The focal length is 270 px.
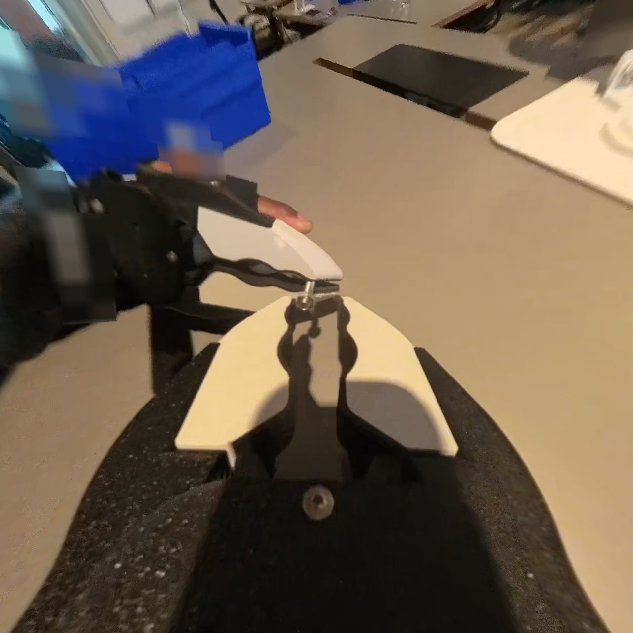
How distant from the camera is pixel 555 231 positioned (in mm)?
201

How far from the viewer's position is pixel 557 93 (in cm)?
27.7

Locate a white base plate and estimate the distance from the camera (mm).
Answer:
(565, 143), 239 mm

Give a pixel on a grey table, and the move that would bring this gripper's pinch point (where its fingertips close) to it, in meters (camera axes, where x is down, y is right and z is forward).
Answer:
(445, 256), offset (-0.037, 0.104, 0.070)

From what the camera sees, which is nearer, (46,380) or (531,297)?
(531,297)

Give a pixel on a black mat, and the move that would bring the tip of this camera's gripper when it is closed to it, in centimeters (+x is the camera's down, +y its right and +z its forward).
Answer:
[442, 75], offset (-31.9, 17.3, 22.0)

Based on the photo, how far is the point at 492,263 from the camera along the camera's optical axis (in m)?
0.200

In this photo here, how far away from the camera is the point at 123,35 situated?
13.743 ft

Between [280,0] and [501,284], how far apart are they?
4470 millimetres

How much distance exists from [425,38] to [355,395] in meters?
0.629

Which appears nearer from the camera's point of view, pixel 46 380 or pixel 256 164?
pixel 46 380

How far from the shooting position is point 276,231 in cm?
15.1

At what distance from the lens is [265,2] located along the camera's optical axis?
3.038 m

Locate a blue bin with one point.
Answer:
[192,99]

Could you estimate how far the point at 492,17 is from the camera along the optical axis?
86.66 inches

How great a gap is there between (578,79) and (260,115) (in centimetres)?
38.5

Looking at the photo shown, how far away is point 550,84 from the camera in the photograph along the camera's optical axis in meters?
0.295

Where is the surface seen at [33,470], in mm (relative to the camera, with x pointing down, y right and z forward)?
(116, -213, 200)

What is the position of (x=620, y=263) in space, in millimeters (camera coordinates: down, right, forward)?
(-35, 203, 177)

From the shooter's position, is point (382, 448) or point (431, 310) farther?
point (431, 310)

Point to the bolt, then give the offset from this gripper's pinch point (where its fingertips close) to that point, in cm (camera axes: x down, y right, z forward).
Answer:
(310, 289), offset (-0.6, -0.3, 2.2)

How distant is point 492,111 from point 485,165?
0.097m
